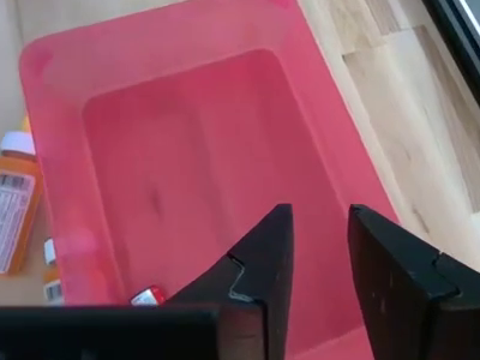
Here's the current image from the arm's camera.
* **TCP to the white cap at (x=17, y=141) along tool axis:** 16cm
* **the white cap at (x=17, y=141) side relative to gripper (left/right):** left
